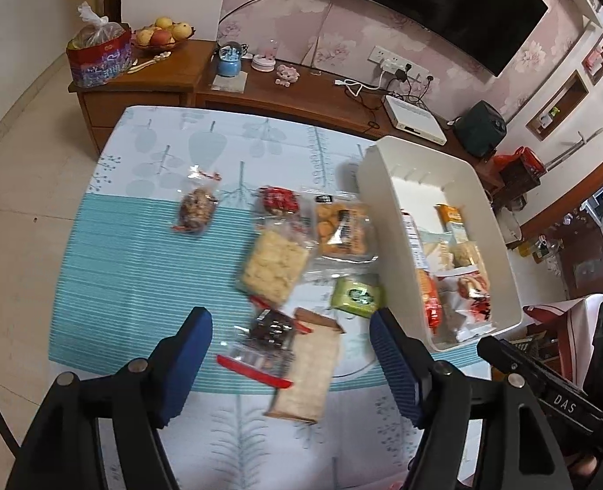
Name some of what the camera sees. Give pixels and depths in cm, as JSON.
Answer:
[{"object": "red sweet", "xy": [278, 201], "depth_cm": 33.5}, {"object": "cookie tray", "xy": [342, 230], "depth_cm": 34.6}, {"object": "yellow cracker bag", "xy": [273, 265], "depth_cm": 29.9}, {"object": "white bin", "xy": [378, 208], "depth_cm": 36.3}, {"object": "tan cracker pack", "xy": [307, 372], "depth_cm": 27.7}, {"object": "red biscuit pack", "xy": [428, 296], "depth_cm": 29.2}]

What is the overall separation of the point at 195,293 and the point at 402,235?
0.250 m

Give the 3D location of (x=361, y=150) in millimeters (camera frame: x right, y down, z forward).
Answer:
(115, -178, 484)

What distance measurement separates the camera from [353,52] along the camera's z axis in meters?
1.060

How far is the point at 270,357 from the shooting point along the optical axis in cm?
28.2

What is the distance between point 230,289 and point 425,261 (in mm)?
241

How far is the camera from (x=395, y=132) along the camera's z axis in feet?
3.598

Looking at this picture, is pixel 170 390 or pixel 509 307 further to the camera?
pixel 509 307

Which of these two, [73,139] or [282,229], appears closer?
[282,229]

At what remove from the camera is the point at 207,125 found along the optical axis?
40.1 cm

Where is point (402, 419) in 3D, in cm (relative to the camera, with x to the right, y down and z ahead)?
(13.8, 23.3, 29.3)

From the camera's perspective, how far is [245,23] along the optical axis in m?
0.904

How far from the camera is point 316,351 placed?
290 mm

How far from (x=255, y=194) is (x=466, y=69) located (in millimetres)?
1491

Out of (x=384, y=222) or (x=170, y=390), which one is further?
(x=384, y=222)

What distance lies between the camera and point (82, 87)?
1.856 feet

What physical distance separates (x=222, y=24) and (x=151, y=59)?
0.421 meters

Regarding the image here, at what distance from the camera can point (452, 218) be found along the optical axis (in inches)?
17.93
